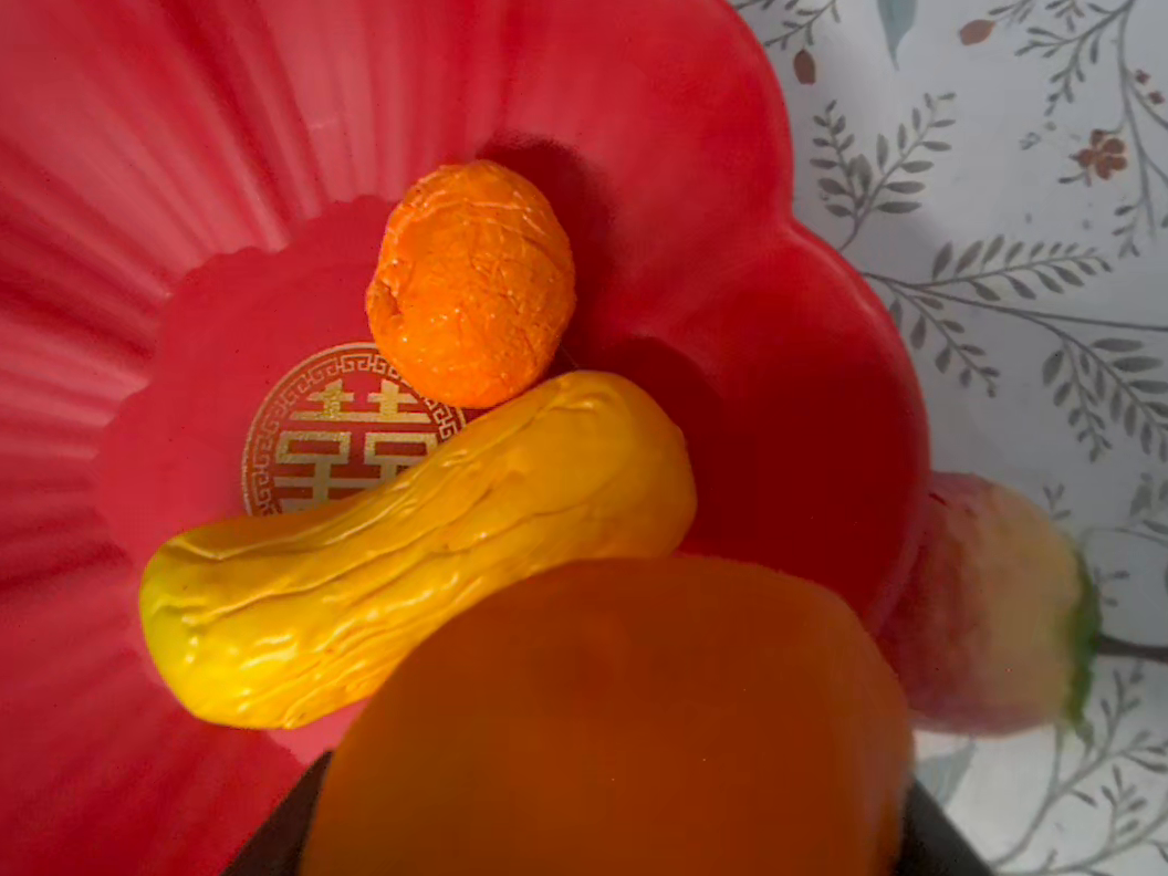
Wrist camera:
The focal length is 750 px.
Question: If the image were rotated 90 degrees counterclockwise, would the smaller orange near 469,303 be above or below the gourd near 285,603?
Answer: Above.

Question: Which word wrongly describes where the gourd is relative to the smaller orange near 469,303, left or right?
Answer: Right.

Question: Treating the image as a 2D array with row 0 at the bottom, is the smaller orange near 469,303 in a lower-numbered row than the gourd?
Answer: No.

Question: In pixel coordinates with the origin at the top-left and y increasing downward, which has the larger y value: the smaller orange near 469,303 or the gourd?
Answer: The gourd.

Question: Sweeping sideways from the photo's centre, which direction gets you to the red fruit bowl near 34,331 before you hit the edge, right or left?
Answer: Left.

